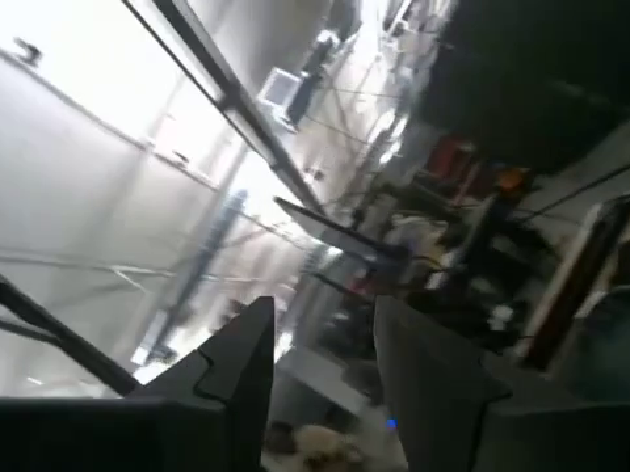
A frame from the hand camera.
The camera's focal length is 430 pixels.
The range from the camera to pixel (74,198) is 2.44 metres.
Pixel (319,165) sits 5.02 metres from the camera.
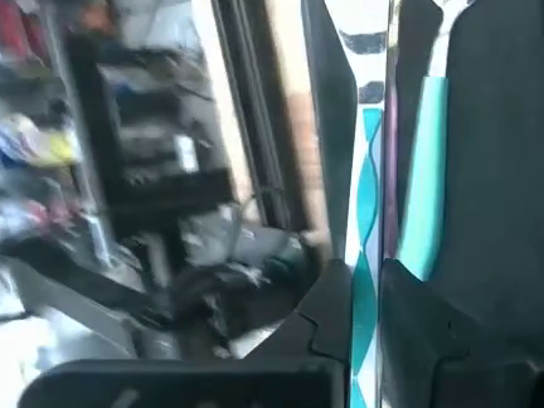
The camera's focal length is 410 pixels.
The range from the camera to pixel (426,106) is 0.19 metres.
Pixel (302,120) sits 0.33 metres from the camera.
